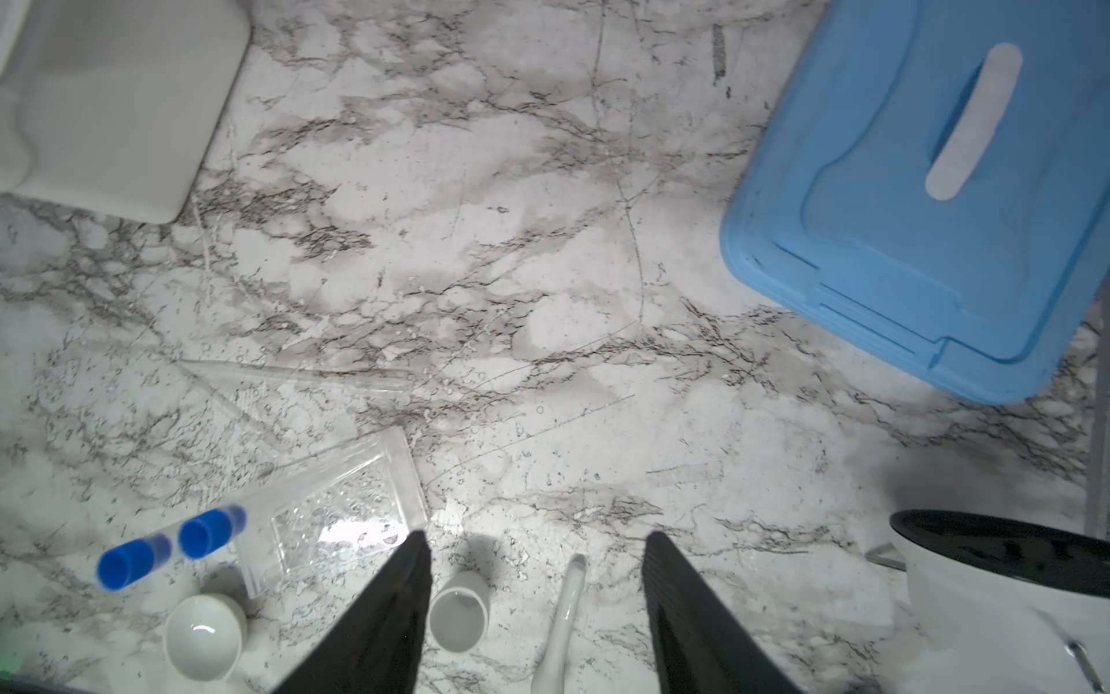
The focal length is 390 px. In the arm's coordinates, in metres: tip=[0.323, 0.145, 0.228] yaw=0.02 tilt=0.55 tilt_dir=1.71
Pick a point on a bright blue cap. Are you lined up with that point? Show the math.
Bright blue cap: pixel (210, 531)
Where the gripper would land: (553, 423)
Error right in the picture ≈ -0.133 m
Error up in the picture ≈ -0.018 m
Picture right, in the arm's axes = (cos(yaw), sin(yaw)) = (cos(0.02), sin(0.02)) = (1.000, 0.020)
Picture up, in the arm's axes = (-sin(yaw), cos(yaw)) = (-0.020, 1.000)
Move = error right · picture right + error up · picture up = -0.133 · (1.000, 0.020) + (-0.018) · (-0.020, 1.000) = (-0.133, -0.021) m
Goal = tip + move = (0.323, 0.145) + (-0.133, -0.021) = (0.190, 0.124) m
Length of the move = √((-0.133)² + (-0.021)²) = 0.135 m
Lined up (within 0.02 m)? 0.135 ≥ 0.02, so no
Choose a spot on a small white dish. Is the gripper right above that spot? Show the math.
Small white dish: pixel (206, 625)
Where the gripper would land: (553, 423)
Error right in the picture ≈ -0.281 m
Error up in the picture ≈ -0.152 m
Picture right, in the arm's axes = (cos(yaw), sin(yaw)) = (cos(0.02), sin(0.02)) = (1.000, 0.020)
Picture up, in the arm's axes = (-sin(yaw), cos(yaw)) = (-0.020, 1.000)
Move = error right · picture right + error up · picture up = -0.281 · (1.000, 0.020) + (-0.152) · (-0.020, 1.000) = (-0.278, -0.158) m
Goal = tip + move = (0.323, 0.145) + (-0.278, -0.158) = (0.045, -0.013) m
Length of the move = √((-0.278)² + (-0.158)²) = 0.320 m
Lined up (within 0.02 m)? 0.320 ≥ 0.02, so no
